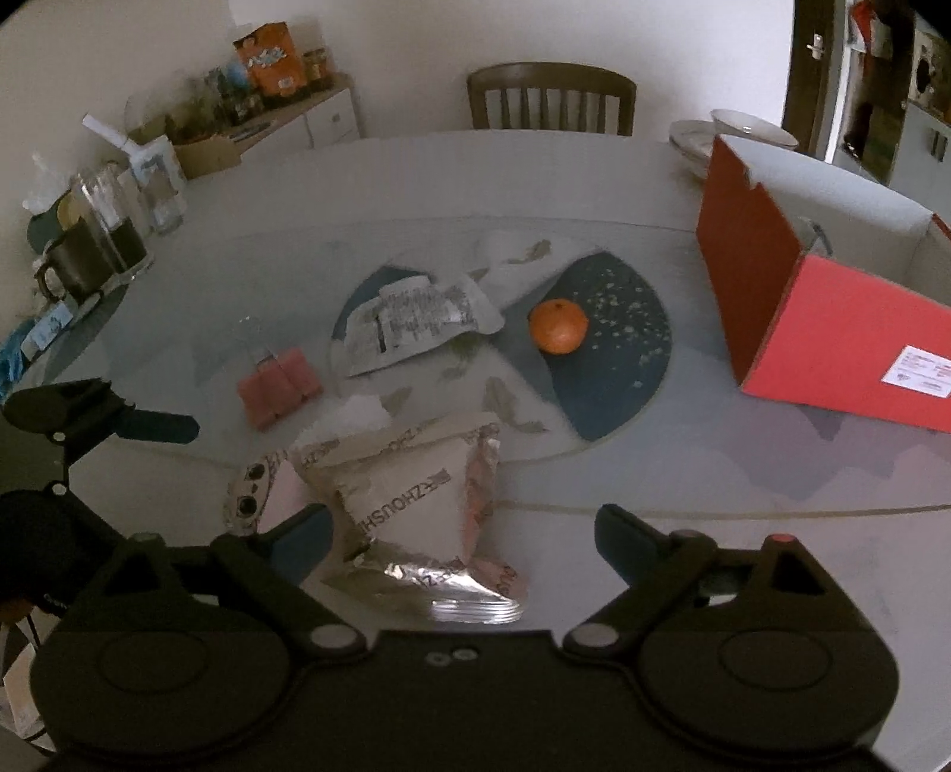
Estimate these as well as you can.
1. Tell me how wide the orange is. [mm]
roughly 38 mm
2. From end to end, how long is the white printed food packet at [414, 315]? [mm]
roughly 108 mm
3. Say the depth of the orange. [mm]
roughly 268 mm
